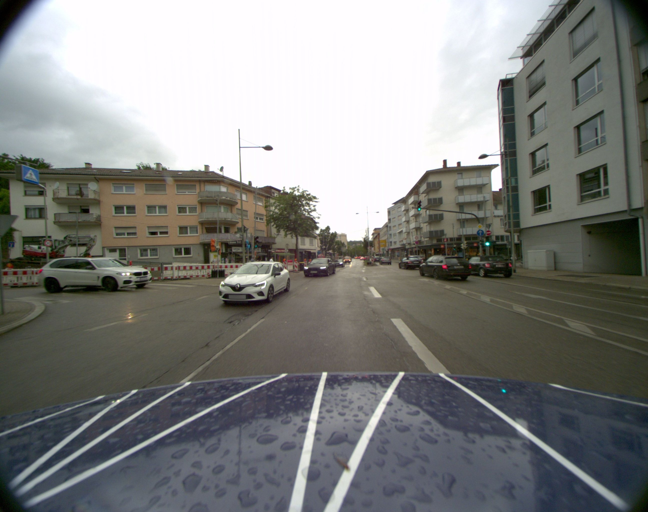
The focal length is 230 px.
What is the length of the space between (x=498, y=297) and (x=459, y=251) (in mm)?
36203

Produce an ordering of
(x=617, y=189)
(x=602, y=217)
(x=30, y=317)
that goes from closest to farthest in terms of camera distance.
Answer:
1. (x=30, y=317)
2. (x=617, y=189)
3. (x=602, y=217)

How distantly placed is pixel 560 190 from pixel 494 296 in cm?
1346

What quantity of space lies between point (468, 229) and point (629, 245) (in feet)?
82.9

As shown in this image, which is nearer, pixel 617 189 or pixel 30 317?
pixel 30 317

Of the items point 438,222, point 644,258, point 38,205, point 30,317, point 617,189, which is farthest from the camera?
point 438,222

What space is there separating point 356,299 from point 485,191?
42.4 m

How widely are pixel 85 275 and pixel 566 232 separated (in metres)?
28.6

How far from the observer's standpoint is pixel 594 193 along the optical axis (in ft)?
49.3

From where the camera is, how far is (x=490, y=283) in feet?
39.0

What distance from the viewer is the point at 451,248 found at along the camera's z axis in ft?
133

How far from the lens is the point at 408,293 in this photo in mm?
9458

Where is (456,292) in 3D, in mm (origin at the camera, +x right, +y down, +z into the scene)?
(5402, 1399, 9364)

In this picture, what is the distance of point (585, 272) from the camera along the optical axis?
46.4 ft

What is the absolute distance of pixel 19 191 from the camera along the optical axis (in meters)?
26.8

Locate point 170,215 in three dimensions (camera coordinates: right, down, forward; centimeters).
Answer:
(-2014, -554, 2962)

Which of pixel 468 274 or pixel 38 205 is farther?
pixel 38 205

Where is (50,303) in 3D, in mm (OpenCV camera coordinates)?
(-11014, 1816, 9135)

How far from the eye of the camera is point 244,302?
23.5 feet

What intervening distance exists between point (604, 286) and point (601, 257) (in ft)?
21.5

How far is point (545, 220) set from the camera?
16.8 m

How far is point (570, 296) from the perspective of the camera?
8.24m

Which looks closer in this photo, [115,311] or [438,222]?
[115,311]
